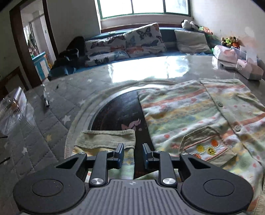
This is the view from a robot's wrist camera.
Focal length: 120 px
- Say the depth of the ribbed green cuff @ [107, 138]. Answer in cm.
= 20
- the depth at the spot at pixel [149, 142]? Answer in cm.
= 19
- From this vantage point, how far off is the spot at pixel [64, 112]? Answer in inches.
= 11
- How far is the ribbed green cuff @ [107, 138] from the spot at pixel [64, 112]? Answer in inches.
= 6
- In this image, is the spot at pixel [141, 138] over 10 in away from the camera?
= No.
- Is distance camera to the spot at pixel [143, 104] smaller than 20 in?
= Yes.
